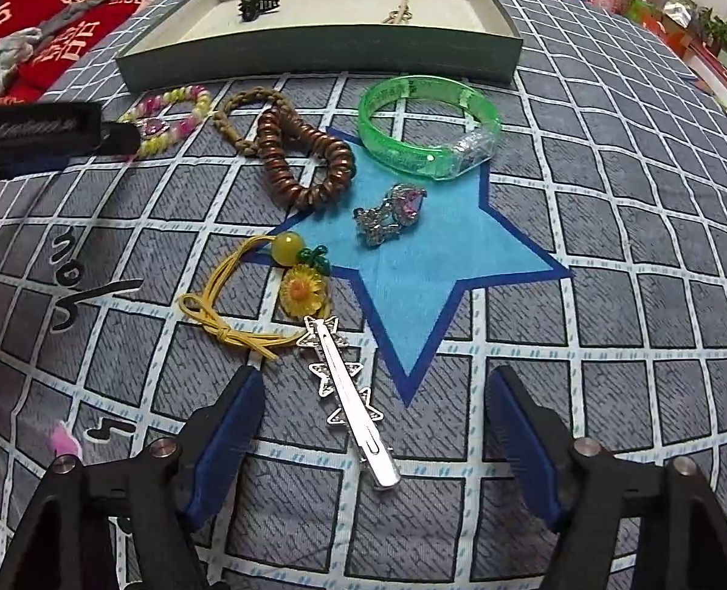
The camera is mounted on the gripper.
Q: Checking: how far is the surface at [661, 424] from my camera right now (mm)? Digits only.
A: 109
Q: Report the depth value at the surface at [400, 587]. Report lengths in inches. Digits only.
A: 3.6
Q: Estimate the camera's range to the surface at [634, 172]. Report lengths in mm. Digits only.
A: 171
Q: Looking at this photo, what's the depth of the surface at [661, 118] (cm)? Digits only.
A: 20.4
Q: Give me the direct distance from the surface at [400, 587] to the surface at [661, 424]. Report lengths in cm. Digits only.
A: 11.7
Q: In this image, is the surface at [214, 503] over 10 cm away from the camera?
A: nope
